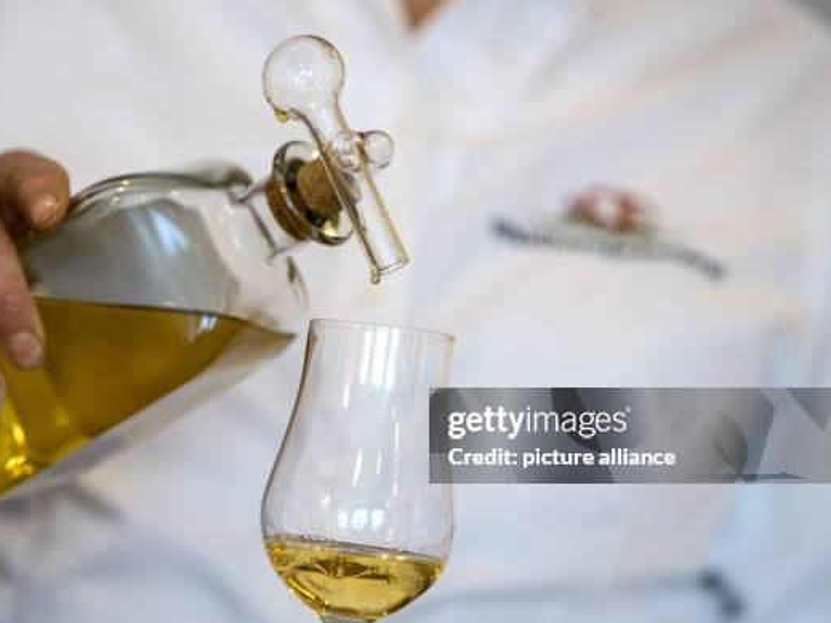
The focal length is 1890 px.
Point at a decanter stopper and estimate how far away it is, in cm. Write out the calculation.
Position in the image: (337, 144)
Edge pixels: (289, 39), (394, 269)
Span in the image = √((394 - 289)² + (269 - 39)²) = 253 px
Real span ≈ 7.6 cm
Depth = focal length × real span / span in the image = 1890 × 7.6 / 253 = 56.8 cm
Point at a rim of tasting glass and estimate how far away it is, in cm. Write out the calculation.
Position in the image: (381, 327)
Edge pixels: (311, 321), (455, 338)
Span in the image = √((455 - 311)² + (338 - 321)²) = 145 px
Real span ≈ 4.4 cm
Depth = focal length × real span / span in the image = 1890 × 4.4 / 145 = 57.4 cm
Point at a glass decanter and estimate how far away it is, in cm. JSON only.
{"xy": [168, 292], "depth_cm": 63.8}
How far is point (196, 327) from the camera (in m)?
0.638
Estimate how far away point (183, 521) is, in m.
0.886
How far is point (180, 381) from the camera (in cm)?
65.0
